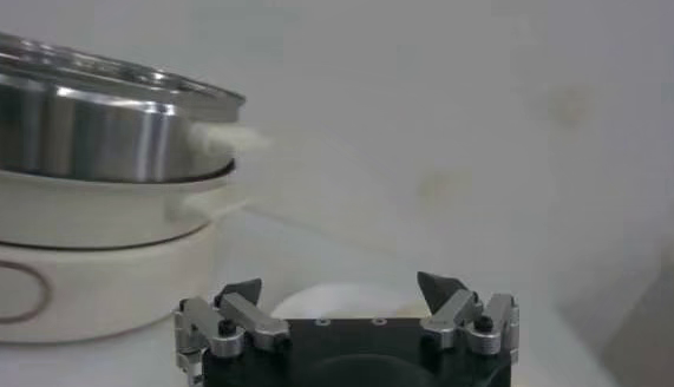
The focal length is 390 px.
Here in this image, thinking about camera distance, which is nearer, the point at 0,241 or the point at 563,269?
the point at 0,241

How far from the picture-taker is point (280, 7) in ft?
2.143

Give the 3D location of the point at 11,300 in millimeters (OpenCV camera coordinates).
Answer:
(-227, 74, 260)

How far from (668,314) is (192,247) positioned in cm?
72.1

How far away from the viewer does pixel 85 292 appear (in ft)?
0.912

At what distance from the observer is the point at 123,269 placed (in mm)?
290

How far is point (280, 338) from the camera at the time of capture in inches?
5.89

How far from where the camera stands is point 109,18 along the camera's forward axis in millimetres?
701

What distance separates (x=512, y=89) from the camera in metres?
0.606

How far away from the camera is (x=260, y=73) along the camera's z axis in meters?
0.675

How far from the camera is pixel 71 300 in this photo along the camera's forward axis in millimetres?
274

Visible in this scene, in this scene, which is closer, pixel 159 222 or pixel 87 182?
pixel 87 182

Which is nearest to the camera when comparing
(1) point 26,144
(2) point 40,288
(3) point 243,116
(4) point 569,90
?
(1) point 26,144

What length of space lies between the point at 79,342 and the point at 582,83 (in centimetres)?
70.7

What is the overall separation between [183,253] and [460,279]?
0.490m

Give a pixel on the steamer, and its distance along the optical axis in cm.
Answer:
[73, 123], 23.9 cm

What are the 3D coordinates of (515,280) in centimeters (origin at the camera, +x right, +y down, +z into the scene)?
(29.7, 14.5, 65.7)

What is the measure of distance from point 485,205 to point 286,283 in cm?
34.7
